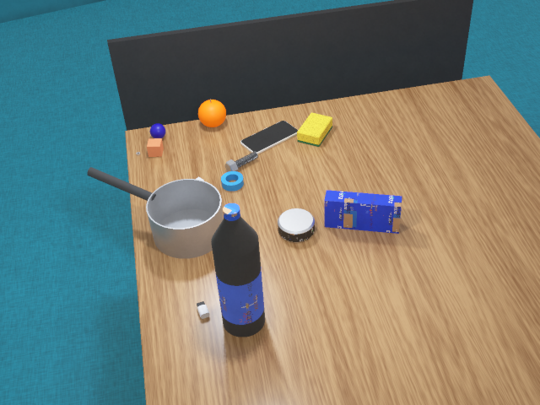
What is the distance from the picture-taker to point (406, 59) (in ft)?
7.502

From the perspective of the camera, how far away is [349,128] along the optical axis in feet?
6.502

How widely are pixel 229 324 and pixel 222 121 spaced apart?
71.0 cm

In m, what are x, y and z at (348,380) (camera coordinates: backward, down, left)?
(-1.383, 0.339, -0.148)

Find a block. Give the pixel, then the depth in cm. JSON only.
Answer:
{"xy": [154, 148], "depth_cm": 191.0}

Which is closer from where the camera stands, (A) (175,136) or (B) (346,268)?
(B) (346,268)

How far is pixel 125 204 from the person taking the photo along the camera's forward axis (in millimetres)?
2979

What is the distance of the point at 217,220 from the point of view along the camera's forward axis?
162.8 cm

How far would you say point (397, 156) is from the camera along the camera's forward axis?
6.174ft

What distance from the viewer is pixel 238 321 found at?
143.9cm

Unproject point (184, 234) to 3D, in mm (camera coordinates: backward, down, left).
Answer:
(-1593, 71, 187)

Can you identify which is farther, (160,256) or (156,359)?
(160,256)

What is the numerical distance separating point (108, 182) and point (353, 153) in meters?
0.635

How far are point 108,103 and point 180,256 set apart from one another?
2.078 metres

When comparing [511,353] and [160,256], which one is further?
[160,256]

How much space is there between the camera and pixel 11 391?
2331mm

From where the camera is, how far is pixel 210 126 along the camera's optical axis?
1.999 meters

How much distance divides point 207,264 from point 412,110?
78.0 centimetres

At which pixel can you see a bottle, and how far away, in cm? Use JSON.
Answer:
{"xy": [238, 274], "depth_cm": 134.9}
